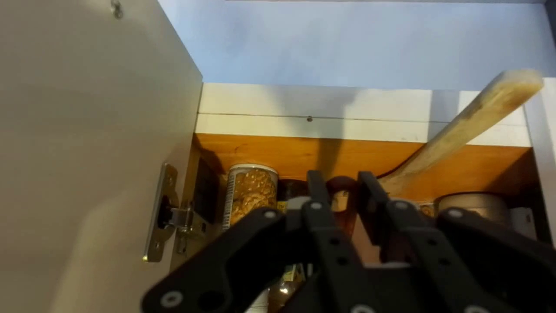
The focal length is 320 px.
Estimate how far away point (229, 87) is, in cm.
27.0
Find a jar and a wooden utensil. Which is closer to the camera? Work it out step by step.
Jar: pixel (253, 188), depth ≈ 31.8 cm
Wooden utensil: pixel (466, 119), depth ≈ 20.4 cm
Depths: 20.4 < 31.8
Closer to the camera: wooden utensil
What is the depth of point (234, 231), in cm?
10.9
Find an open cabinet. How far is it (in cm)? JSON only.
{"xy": [313, 161], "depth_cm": 30.8}
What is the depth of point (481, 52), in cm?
61.0
